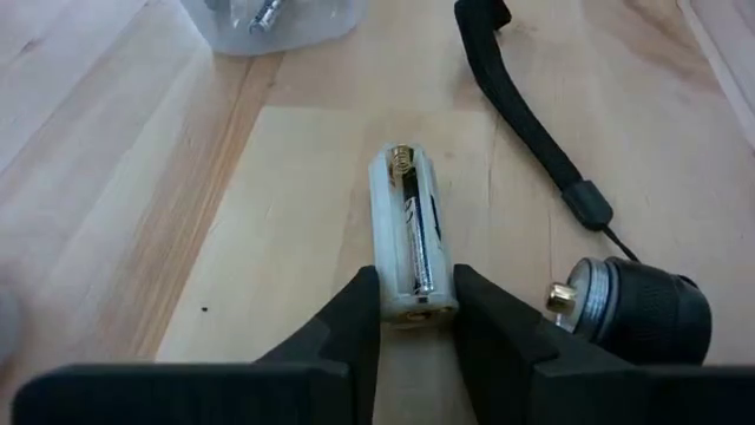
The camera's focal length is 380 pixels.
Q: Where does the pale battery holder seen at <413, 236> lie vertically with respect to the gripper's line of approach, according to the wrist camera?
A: Up 1.5cm
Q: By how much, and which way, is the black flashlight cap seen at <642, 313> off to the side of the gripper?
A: Right 4.9cm
